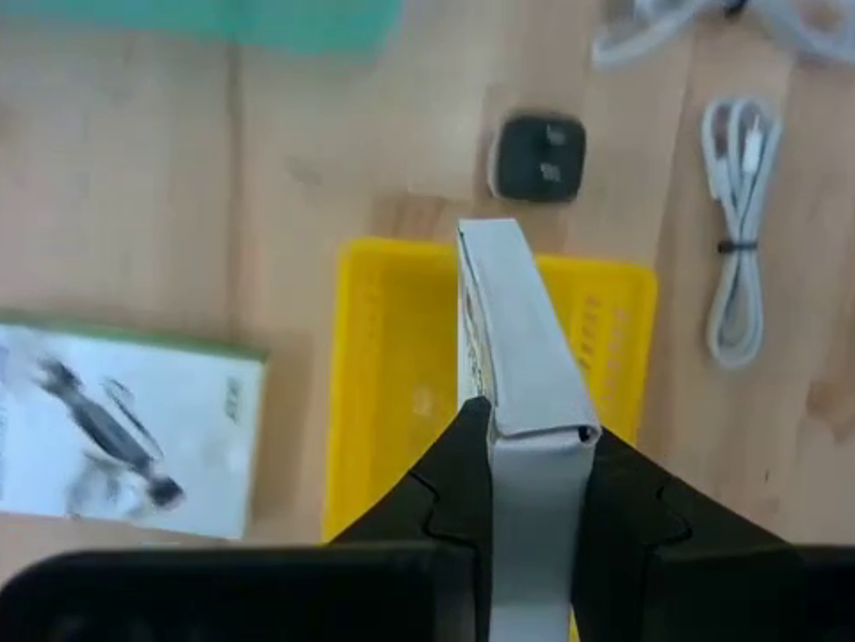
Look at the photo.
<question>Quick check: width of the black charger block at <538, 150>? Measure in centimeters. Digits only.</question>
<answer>3.5</answer>
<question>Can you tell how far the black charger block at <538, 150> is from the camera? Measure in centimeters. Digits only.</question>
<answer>21.3</answer>
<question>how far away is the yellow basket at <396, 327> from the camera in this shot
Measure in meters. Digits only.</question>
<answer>0.258</answer>
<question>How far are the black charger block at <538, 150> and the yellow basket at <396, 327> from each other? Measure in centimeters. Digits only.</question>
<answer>9.8</answer>
